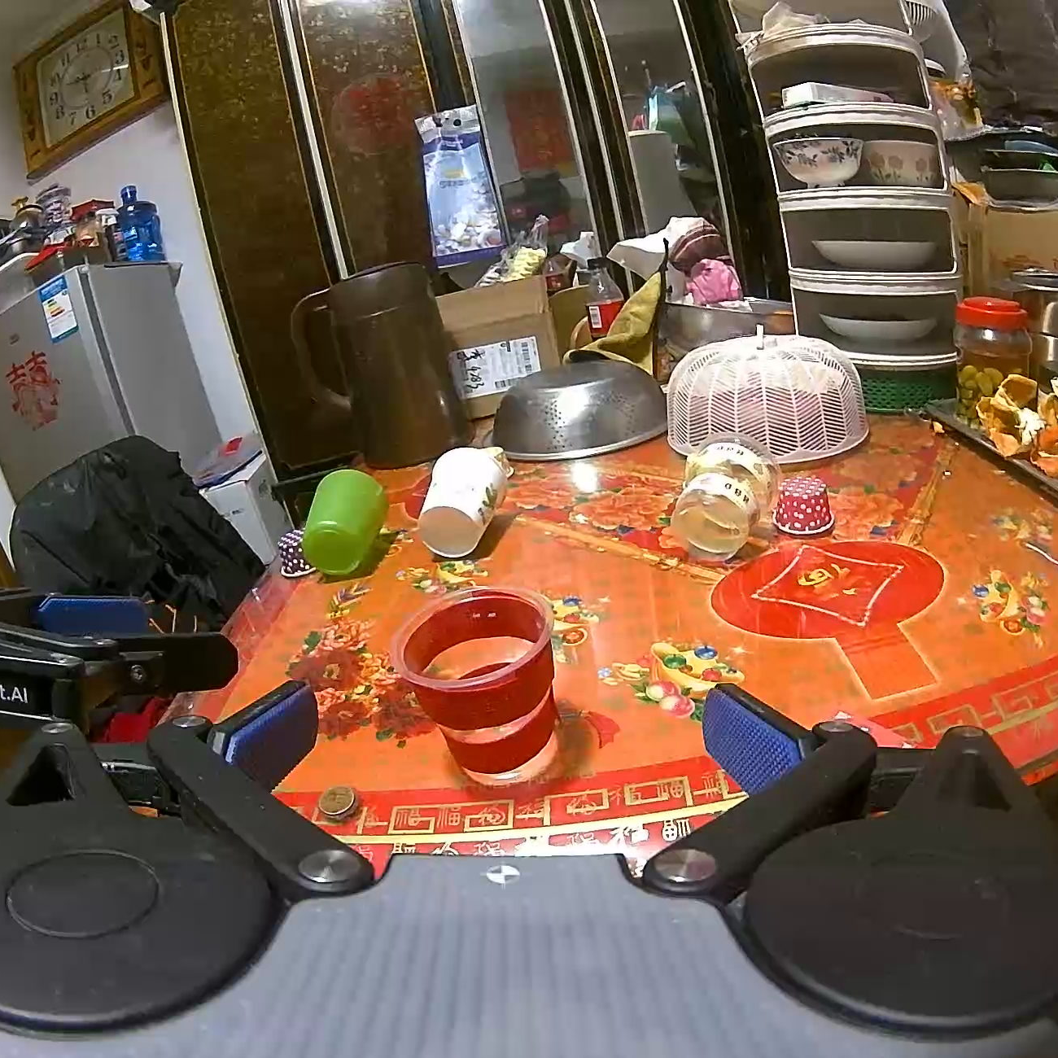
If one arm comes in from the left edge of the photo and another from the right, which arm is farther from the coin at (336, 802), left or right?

Right.

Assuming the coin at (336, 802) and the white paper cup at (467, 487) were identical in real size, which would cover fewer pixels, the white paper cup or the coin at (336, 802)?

The white paper cup.

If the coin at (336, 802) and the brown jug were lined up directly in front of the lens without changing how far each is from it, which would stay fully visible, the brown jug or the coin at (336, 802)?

The coin.

